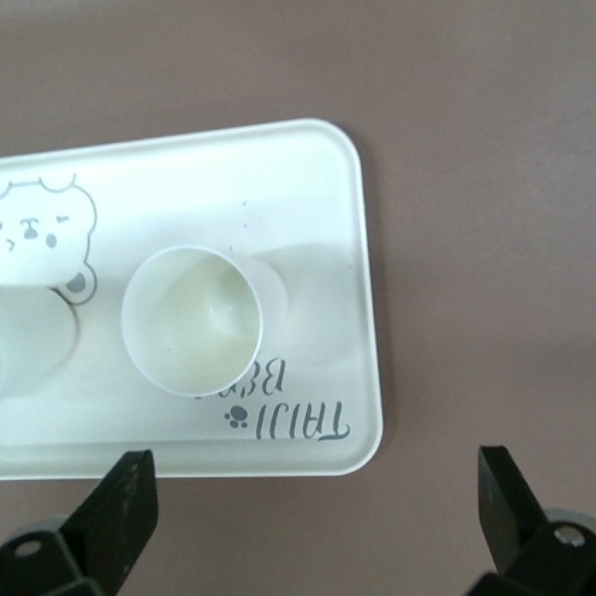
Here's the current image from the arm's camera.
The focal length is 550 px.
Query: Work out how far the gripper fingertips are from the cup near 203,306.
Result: ~21.5cm
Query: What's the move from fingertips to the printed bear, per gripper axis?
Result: 21.1cm to the left, 5.5cm up, 22.3cm forward
